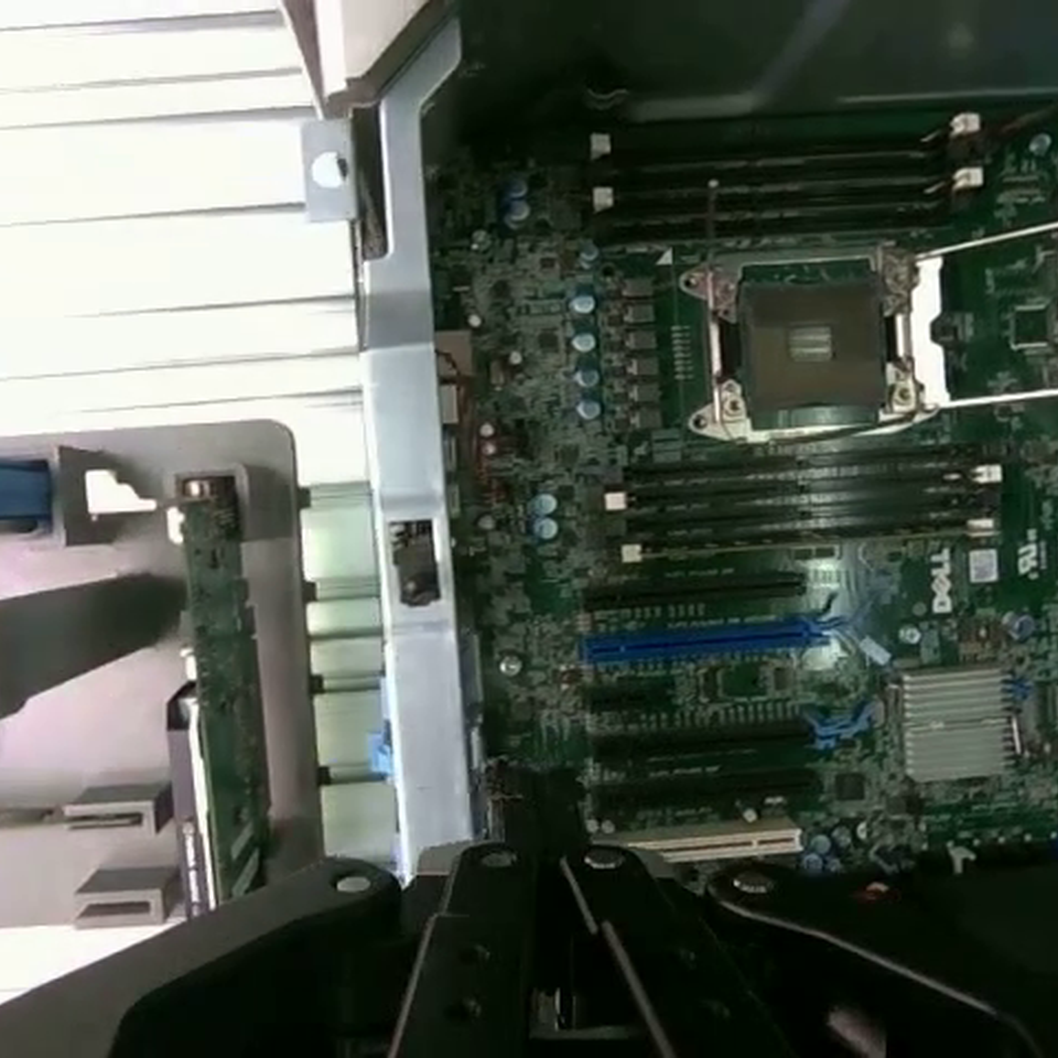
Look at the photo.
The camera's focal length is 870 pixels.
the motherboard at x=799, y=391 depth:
347 mm
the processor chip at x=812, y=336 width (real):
58 mm
